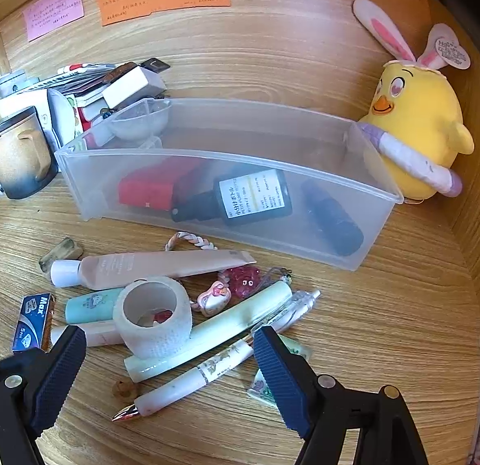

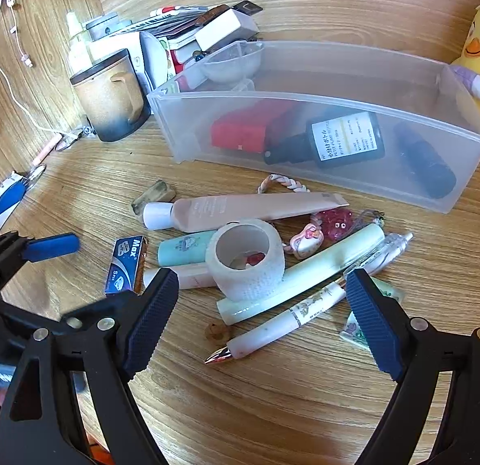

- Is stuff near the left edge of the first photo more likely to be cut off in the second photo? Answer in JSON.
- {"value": "no"}
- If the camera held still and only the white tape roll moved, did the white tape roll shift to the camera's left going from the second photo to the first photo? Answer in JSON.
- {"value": "yes"}
